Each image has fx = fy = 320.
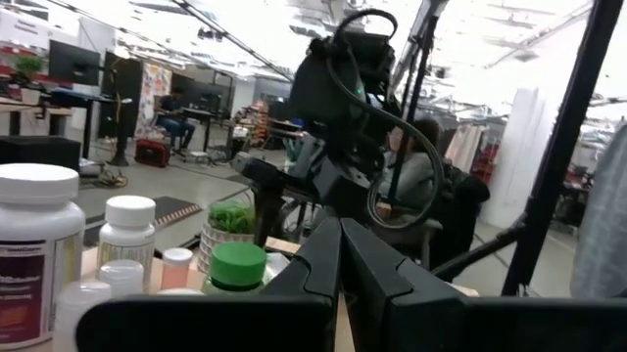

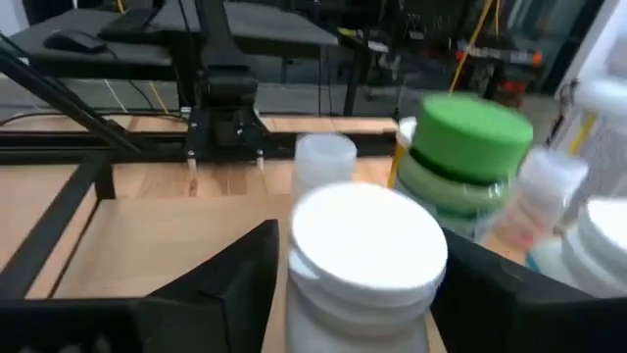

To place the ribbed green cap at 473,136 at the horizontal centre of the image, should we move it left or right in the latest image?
Left.
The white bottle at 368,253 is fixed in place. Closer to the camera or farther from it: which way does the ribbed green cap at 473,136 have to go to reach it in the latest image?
Closer.
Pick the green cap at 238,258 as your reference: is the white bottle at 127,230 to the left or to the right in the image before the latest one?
Left.
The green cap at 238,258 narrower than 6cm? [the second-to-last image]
Yep.
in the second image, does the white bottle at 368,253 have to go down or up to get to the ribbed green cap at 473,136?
Up.
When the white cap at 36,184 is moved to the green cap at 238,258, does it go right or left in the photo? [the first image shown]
Right.
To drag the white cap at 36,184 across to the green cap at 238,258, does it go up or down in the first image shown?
Down.
